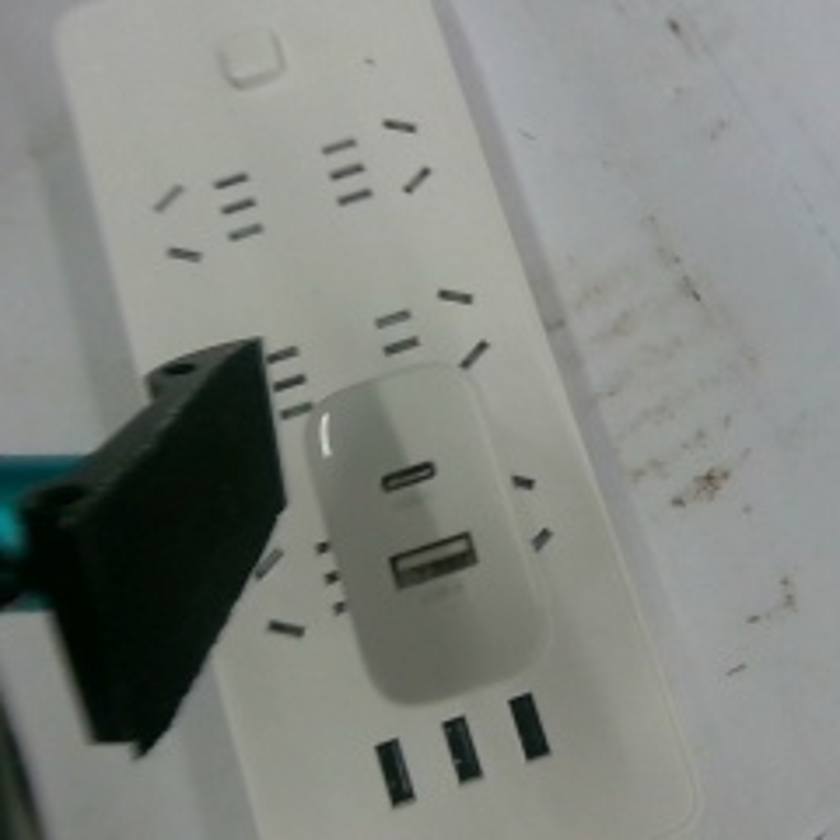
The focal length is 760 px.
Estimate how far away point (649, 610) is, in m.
0.184
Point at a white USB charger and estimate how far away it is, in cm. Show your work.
Position in the image: (428, 526)
Edges: (372, 378), (472, 691)
Apparent size = sqrt((472 - 372)^2 + (691 - 378)^2) = 329 px
Real size ≈ 6.8 cm
Distance from the camera = focal length * real size / apparent size = 760 * 6.8 / 329 = 15.7 cm
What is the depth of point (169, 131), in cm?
17.1
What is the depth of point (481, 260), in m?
0.166
